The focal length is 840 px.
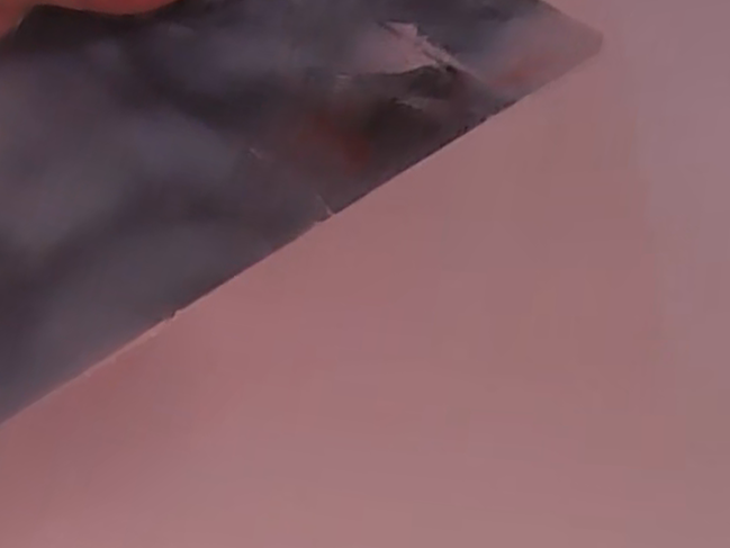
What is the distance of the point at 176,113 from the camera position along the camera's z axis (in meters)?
0.169

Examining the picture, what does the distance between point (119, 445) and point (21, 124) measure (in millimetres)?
148

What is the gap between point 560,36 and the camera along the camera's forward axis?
0.572 ft

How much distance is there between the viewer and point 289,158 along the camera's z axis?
0.164 m

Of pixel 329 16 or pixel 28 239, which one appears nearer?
pixel 28 239

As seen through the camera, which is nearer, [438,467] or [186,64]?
[186,64]

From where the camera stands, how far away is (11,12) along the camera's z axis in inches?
6.68

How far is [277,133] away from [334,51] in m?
0.023

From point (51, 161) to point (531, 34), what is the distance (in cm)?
10.0

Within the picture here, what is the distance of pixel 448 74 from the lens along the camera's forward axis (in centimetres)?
17.4

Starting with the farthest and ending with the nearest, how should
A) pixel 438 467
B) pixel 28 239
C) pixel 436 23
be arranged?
pixel 438 467 > pixel 436 23 > pixel 28 239

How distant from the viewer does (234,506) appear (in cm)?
30.9

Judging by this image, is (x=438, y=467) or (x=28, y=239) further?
(x=438, y=467)

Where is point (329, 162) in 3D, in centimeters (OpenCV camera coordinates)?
(-0.7, -2.1, 16.3)

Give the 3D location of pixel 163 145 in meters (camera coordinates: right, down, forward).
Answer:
(-0.041, -0.026, 0.165)

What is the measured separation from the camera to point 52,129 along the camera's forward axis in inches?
6.54

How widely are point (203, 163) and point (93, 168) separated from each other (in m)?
0.022

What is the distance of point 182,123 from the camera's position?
6.60 inches

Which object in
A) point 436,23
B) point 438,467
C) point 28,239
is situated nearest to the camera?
point 28,239

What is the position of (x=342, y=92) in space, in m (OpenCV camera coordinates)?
(-0.005, -0.036, 0.171)

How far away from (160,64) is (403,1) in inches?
2.10

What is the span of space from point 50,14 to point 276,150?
65 millimetres

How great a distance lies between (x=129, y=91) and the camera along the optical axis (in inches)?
6.78
